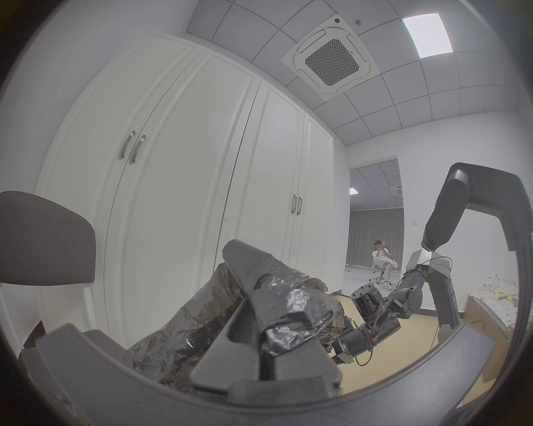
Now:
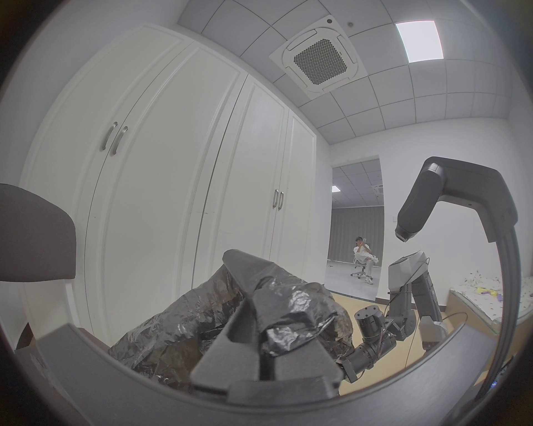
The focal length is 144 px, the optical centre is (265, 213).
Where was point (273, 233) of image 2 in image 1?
[292, 238]
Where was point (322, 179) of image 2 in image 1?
[340, 181]
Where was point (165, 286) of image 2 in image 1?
[184, 291]
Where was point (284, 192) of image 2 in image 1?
[302, 196]
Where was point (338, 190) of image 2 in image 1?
[356, 192]
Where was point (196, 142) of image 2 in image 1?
[214, 149]
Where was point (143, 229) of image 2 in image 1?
[163, 235]
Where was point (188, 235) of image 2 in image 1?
[208, 241]
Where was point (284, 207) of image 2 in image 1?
[303, 212]
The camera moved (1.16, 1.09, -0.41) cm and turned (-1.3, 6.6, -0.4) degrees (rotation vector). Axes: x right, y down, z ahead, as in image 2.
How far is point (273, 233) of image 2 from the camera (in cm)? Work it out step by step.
Same point in image 1: (292, 238)
Lens distortion: small
Corrected for the turn = (292, 238) rotated by (1.3, -6.6, 0.4) degrees = (275, 234)
Shift in x = 275 - 273 = 2 px, too small to triangulate
Depth ~ 79.4 cm
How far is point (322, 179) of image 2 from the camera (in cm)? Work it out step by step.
Same point in image 1: (340, 181)
Lens distortion: too large to triangulate
Depth ~ 244.2 cm
